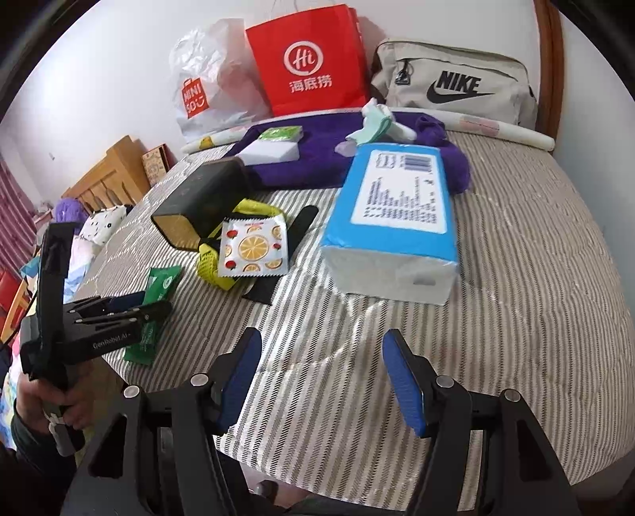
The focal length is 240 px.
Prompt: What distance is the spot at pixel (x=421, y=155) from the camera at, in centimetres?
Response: 20.3

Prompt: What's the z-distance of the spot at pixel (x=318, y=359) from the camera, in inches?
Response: 6.7

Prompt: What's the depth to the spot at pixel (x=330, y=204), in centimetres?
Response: 27.7

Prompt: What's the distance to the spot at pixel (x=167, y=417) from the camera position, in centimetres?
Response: 6.0

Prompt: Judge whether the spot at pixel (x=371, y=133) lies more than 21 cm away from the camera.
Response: Yes

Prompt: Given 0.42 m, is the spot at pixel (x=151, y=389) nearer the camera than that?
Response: Yes

